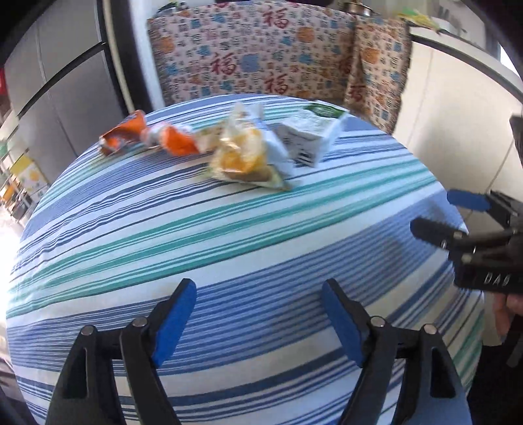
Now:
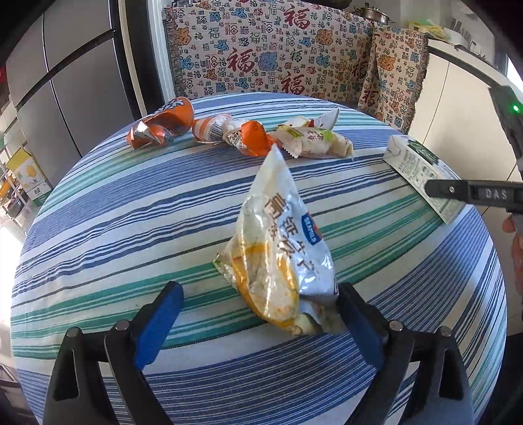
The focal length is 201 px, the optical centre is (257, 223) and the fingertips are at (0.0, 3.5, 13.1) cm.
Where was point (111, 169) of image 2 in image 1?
[84, 175]
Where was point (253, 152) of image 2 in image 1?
[175, 153]
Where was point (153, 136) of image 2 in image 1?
[110, 147]
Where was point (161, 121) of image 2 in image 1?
[116, 135]
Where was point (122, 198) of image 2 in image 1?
[84, 198]
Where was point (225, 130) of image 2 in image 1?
[158, 136]
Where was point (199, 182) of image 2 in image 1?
[136, 181]
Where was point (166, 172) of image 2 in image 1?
[118, 174]
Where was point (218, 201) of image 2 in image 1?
[142, 194]
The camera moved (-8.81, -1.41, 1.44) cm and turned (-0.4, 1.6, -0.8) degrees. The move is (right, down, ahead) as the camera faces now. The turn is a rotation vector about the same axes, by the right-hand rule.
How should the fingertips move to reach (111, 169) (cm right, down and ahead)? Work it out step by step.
Match in image 1: (84, 175)
Lens distortion: too large to triangulate
Depth by eye ≈ 20.1 cm
Right of the camera ≈ -18.7 cm
Down from the camera ≈ -6.9 cm
From the fingertips = (right, down, depth) − fingertips = (-18.7, -6.9, 20.1) − (0.0, 3.5, 13.1) = (-18.7, -10.4, 7.0) cm
Would closing now pinch that exact spot? no
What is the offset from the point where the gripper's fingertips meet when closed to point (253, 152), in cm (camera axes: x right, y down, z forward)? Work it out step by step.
Match in image 1: (175, 153)
Lens distortion: too large to triangulate
Depth by eye ≈ 17.5 cm
Right of the camera ≈ -0.4 cm
Down from the camera ≈ -6.5 cm
From the fingertips = (right, down, depth) − fingertips = (-0.4, -6.5, 17.5) − (0.0, 3.5, 13.1) = (-0.4, -10.0, 4.4) cm
Would closing now pinch that exact spot? no
